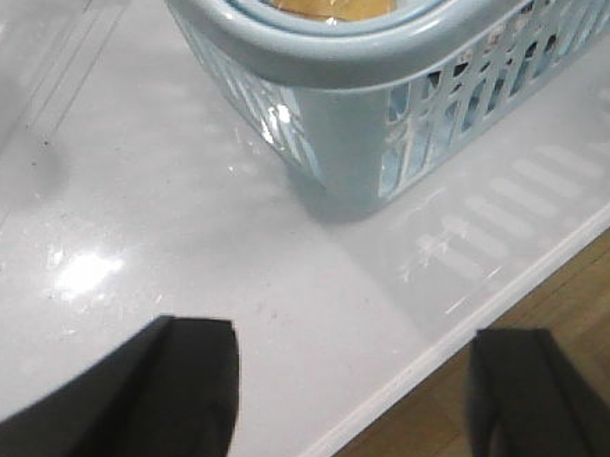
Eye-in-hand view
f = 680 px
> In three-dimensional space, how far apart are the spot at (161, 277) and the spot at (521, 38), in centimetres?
around 23.2cm
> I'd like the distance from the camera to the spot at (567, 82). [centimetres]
around 41.3cm
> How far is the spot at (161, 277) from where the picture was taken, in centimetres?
around 38.9cm
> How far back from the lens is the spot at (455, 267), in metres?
around 0.370m
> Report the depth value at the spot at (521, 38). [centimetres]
around 34.0cm
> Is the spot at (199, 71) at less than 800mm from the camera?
yes
